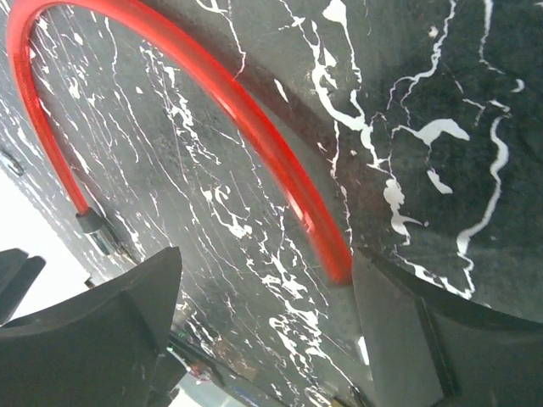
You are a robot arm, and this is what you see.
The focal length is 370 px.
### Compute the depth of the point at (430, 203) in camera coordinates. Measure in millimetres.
about 138 millimetres

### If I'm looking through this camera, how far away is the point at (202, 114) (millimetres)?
about 188 millimetres

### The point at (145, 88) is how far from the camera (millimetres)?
about 204 millimetres

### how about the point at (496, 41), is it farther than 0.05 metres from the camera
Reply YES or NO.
YES

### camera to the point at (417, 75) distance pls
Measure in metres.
about 0.112 metres

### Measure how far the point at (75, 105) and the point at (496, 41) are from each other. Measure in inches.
about 10.8 inches

